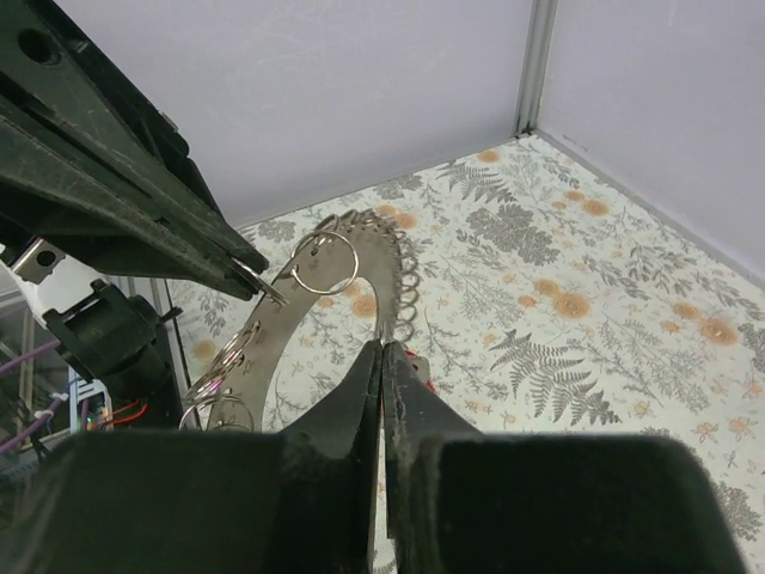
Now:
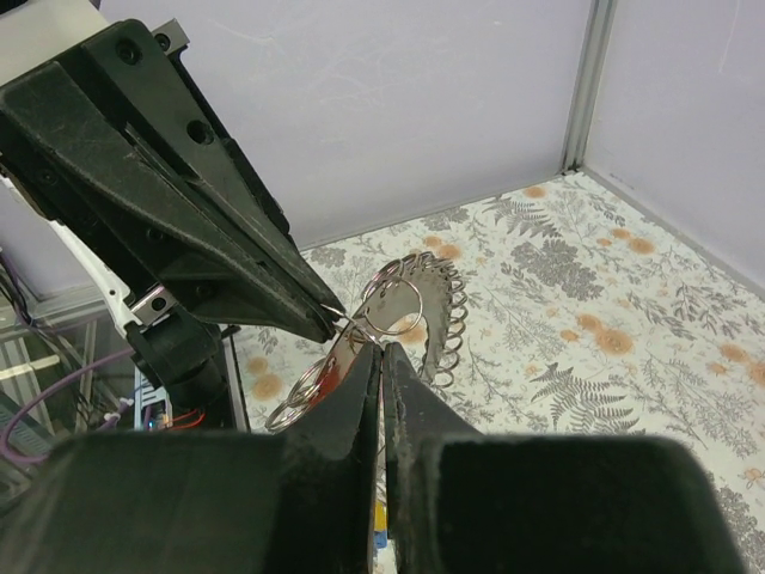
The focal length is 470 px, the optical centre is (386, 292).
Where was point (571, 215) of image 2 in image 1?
[526, 179]
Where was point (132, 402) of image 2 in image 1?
[66, 397]
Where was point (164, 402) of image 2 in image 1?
[103, 394]
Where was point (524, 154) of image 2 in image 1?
[477, 118]
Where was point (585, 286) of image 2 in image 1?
[541, 250]
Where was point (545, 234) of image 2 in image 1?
[500, 199]
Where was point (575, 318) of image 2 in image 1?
[532, 283]
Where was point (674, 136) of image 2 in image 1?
[626, 95]
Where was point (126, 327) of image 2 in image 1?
[45, 316]
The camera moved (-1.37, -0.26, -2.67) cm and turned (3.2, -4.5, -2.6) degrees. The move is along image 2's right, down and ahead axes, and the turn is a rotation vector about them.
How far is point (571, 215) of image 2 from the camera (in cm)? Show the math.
In image 1: (526, 179)
Lens distortion: small
Without the rotation = (526, 179) rotated by (-3.2, 4.5, 2.6) degrees = (570, 211)
Disparity in y = 211 − 215 = -4 px, too small to triangulate
Depth by eye ≈ 80.3 cm
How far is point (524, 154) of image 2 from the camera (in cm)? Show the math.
In image 1: (477, 118)
Lens distortion: small
Without the rotation = (477, 118) rotated by (-3.2, 4.5, 2.6) degrees = (521, 149)
Disparity in y = 149 − 154 = -5 px, too small to triangulate
Depth by eye ≈ 91.3 cm
